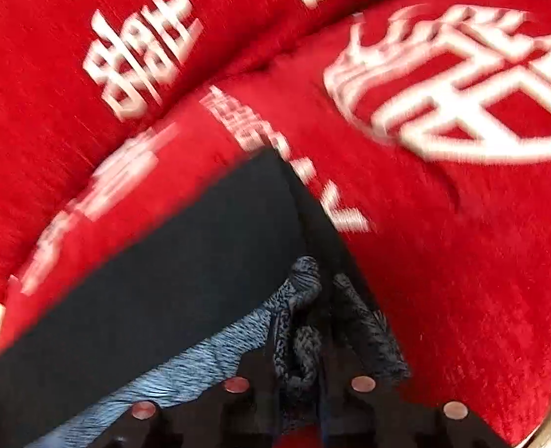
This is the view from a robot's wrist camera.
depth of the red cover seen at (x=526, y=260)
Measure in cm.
11.0 centimeters

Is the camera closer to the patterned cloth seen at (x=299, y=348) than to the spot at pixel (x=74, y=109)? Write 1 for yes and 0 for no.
1

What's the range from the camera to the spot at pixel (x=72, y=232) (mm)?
343 millimeters

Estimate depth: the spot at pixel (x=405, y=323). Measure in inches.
4.7 inches

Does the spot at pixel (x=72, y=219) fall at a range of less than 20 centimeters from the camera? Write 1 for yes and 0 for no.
0

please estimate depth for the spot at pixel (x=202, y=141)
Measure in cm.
28.8 centimeters

